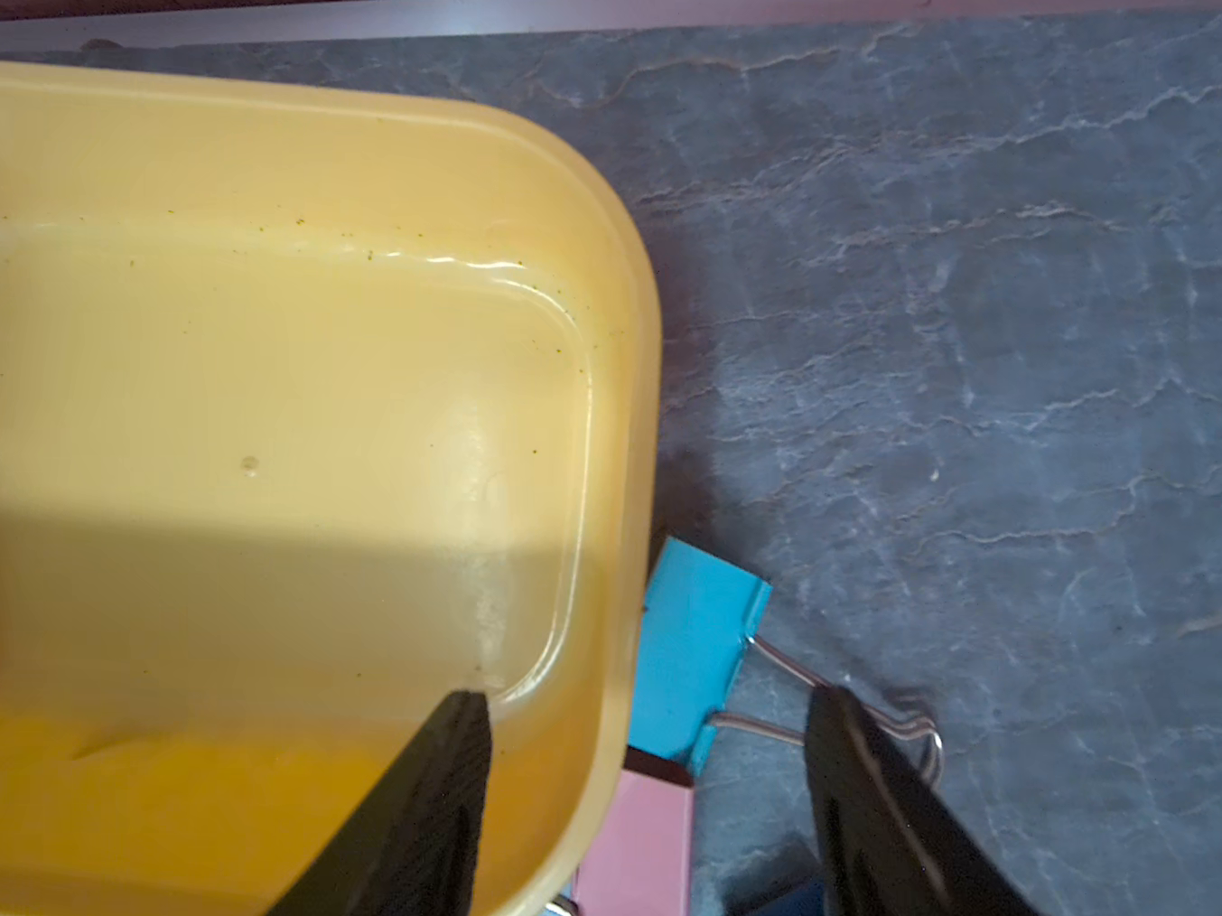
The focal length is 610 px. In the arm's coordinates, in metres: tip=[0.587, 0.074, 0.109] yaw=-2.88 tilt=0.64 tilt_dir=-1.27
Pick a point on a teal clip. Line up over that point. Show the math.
Teal clip: at (700, 648)
Where the gripper would land: (649, 633)
Offset right in the image ≈ 0.014 m
Offset up in the image ≈ -0.004 m
Image right, in the arm's axes = (cos(yaw), sin(yaw)) = (cos(-2.88), sin(-2.88)) = (-0.966, -0.259)
Image up, in the arm's axes = (-sin(yaw), cos(yaw)) = (0.259, -0.966)
Move = offset right * image right + offset up * image up = 0.014 * (-0.966, -0.259) + (-0.004) * (0.259, -0.966) = (-0.015, 0.000) m
New position = tip + move = (0.587, 0.074) + (-0.015, 0.000) = (0.572, 0.074) m
Distance to move = sqrt((-0.015)^2 + 0.000^2) = 0.015 m
Lined up before the move (within 0.02 m)? 0.015 < 0.02, so yes
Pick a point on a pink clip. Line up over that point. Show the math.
Pink clip: at (644, 844)
Where the gripper would land: (649, 633)
Offset right in the image ≈ -0.002 m
Offset up in the image ≈ -0.050 m
Image right, in the arm's axes = (cos(yaw), sin(yaw)) = (cos(-2.88), sin(-2.88)) = (-0.966, -0.259)
Image up, in the arm's axes = (-sin(yaw), cos(yaw)) = (0.259, -0.966)
Move = offset right * image right + offset up * image up = -0.002 * (-0.966, -0.259) + (-0.050) * (0.259, -0.966) = (-0.011, 0.049) m
New position = tip + move = (0.587, 0.074) + (-0.011, 0.049) = (0.576, 0.123) m
Distance to move = sqrt((-0.011)^2 + 0.049^2) = 0.050 m
Lined up before the move (within 0.02 m)? 0.050 >= 0.02, so no
